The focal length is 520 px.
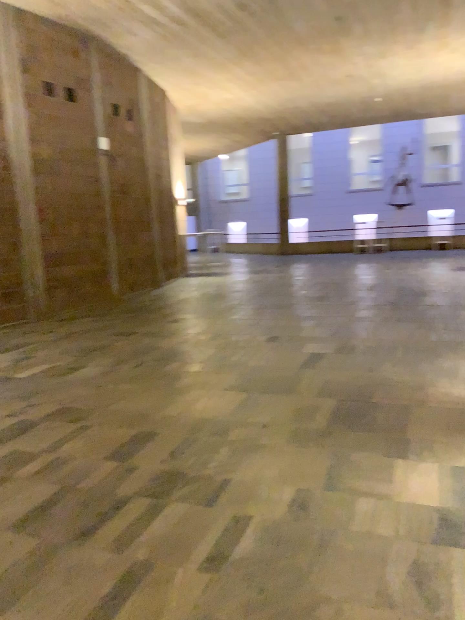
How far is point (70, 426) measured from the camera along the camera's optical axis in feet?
12.1

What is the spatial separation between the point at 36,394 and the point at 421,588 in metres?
3.42

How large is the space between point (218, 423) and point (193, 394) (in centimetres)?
66

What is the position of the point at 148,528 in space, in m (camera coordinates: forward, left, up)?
(2.41, 0.39, -1.05)

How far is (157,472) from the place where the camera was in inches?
116

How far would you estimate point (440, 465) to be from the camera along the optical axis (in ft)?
9.34

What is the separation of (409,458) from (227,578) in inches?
54.6

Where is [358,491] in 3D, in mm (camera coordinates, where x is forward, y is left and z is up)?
(2623, -646, -959)

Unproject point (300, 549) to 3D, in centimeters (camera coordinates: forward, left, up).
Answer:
(219, -29, -105)

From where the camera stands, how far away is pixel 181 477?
9.41ft

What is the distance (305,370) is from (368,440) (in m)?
1.52

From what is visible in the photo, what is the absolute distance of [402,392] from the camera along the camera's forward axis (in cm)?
400

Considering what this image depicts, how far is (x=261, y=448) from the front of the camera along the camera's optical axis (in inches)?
125

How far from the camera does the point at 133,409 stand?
12.9ft

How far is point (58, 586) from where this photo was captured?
6.72ft

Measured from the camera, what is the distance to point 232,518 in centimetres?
244

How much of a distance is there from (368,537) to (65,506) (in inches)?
59.1
